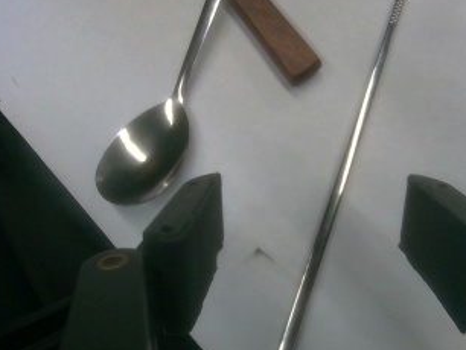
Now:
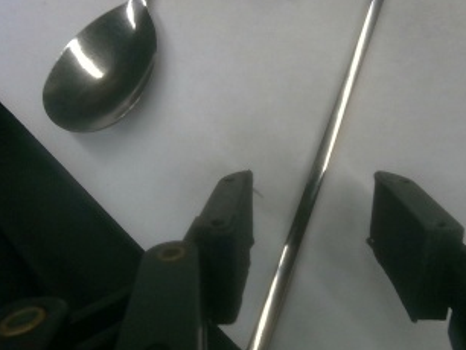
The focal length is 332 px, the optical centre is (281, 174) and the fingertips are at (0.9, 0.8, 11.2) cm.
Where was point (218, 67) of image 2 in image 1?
[238, 152]
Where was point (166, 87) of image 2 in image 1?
[195, 169]
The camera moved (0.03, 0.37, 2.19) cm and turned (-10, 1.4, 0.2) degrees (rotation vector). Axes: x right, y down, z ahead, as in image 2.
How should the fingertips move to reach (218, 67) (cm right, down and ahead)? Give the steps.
In image 1: (238, 152)
Lens distortion: small
Without the rotation = (238, 152) rotated by (10, -1.4, -0.2) degrees = (228, 92)
Parallax in y = 92 − 67 = 25 px
Pixels from centre = 92 − 174 = -82 px
Depth = (focal length × move down − pixels from centre × move ahead) / parallax = (332 × 0.37 − (-82) × 2.19) / 25 = (122.84 − (-179.58)) / 25 = 302.42 / 25 = 12.1 cm
Right of the camera = (x − centre x) × depth / focal length = (218 − 281) × 12.1 / 332 = -2.3 cm
Down from the camera = (y − centre y) × depth / focal length = (67 − 174) × 12.1 / 332 = -3.9 cm
Offset = (right, down, depth) − fingertips = (-2.3, -3.9, 12.1) − (0.9, 0.8, 11.2) = (-3.2, -4.7, 0.9) cm
Between the fingers? no
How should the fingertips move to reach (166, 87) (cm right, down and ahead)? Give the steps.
In image 1: (195, 169)
Lens distortion: small
Without the rotation = (195, 169) rotated by (10, -1.4, -0.2) degrees = (185, 110)
Parallax in y = 110 − 87 = 23 px
Pixels from centre = 110 − 174 = -64 px
Depth = (focal length × move down − pixels from centre × move ahead) / parallax = (332 × 0.37 − (-64) × 2.19) / 23 = (122.84 − (-140.16)) / 23 = 263 / 23 = 11.4 cm
Right of the camera = (x − centre x) × depth / focal length = (166 − 281) × 11.4 / 332 = -3.9 cm
Down from the camera = (y − centre y) × depth / focal length = (87 − 174) × 11.4 / 332 = -3.0 cm
Offset = (right, down, depth) − fingertips = (-3.9, -3.0, 11.4) − (0.9, 0.8, 11.2) = (-4.8, -3.8, 0.2) cm
Between the fingers? no
